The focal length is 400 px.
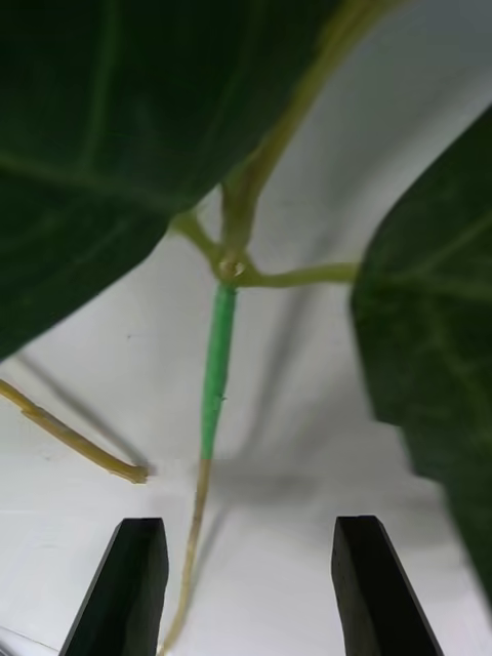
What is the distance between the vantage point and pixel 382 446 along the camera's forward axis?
0.327 feet

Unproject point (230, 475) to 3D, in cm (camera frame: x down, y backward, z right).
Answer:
(4.0, -11.2, -0.3)

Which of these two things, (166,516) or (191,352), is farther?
(166,516)

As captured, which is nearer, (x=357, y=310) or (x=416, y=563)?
(x=357, y=310)

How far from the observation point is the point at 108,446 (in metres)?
0.111

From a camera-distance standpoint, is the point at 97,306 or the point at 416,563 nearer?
the point at 97,306

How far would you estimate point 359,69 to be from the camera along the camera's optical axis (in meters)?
0.060

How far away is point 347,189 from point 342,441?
2.41 inches

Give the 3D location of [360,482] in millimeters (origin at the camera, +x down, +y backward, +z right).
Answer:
(41, -108, 32)

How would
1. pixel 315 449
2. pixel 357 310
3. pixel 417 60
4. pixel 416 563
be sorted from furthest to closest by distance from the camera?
pixel 416 563 > pixel 315 449 > pixel 357 310 > pixel 417 60

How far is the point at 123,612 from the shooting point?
0.078 m

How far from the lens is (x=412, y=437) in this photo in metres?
0.097

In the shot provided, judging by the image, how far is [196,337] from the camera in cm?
8.9

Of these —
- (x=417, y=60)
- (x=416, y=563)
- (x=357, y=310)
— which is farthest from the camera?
(x=416, y=563)

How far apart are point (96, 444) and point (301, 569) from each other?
0.262 feet

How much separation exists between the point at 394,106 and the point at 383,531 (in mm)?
96

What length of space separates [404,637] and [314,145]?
0.092 meters

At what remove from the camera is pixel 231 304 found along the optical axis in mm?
84

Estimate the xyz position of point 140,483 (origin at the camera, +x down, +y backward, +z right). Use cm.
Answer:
(4.5, -11.6, -2.9)

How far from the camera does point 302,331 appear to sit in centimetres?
8.5

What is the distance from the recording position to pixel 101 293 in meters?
0.086

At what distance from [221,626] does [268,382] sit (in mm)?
128
